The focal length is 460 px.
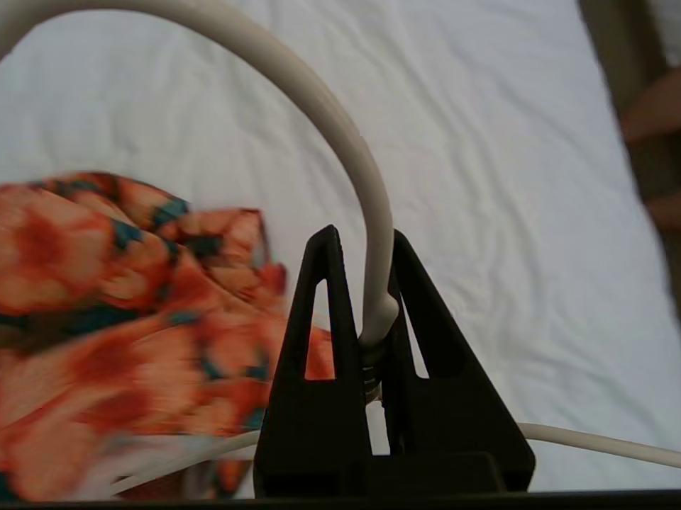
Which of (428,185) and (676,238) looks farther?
(676,238)

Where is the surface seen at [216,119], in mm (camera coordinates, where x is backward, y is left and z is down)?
(-503, 137, -149)

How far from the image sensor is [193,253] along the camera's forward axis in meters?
0.421

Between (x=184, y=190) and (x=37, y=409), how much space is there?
0.242 meters

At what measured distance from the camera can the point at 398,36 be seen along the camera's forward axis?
24.24 inches

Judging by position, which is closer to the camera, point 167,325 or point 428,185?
point 167,325

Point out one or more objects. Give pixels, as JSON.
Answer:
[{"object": "cream-white hanger", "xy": [315, 98]}]

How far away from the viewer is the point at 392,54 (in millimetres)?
606

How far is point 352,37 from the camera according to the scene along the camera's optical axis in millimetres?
591

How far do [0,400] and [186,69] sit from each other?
371mm

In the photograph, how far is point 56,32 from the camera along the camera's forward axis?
46.7 cm

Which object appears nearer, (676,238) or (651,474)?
(651,474)

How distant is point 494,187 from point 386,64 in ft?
0.693

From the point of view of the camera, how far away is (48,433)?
1.041ft

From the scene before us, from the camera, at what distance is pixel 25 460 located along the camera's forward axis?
0.314m

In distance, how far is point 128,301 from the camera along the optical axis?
0.371 m

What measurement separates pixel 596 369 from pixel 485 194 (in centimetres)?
26.4

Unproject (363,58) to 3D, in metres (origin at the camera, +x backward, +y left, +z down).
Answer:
(-0.588, -0.028, -0.247)
